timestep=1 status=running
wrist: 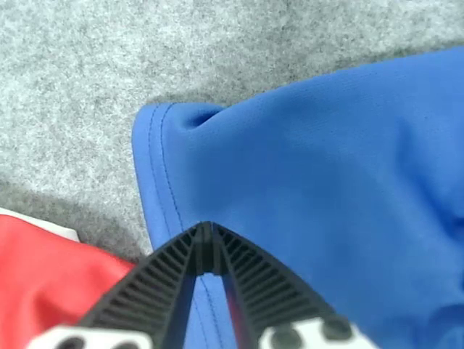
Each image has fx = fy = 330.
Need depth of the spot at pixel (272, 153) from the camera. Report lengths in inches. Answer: 5.6
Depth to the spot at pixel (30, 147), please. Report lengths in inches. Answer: 6.4
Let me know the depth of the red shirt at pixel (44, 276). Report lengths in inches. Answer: 5.4
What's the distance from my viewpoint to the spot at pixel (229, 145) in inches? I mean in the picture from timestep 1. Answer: 5.3
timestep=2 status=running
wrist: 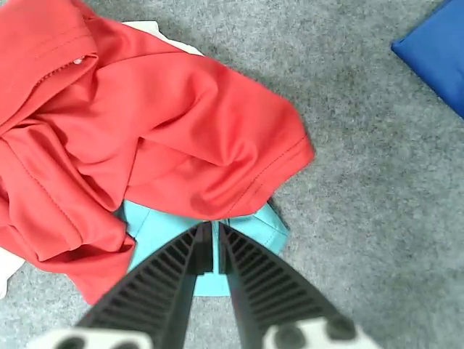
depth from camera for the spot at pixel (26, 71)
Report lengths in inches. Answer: 7.1
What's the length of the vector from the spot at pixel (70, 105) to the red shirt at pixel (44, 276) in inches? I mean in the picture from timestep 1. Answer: 3.1
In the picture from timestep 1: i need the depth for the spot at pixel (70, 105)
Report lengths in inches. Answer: 6.3
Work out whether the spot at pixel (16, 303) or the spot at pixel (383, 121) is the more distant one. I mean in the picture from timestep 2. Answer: spot at pixel (16, 303)
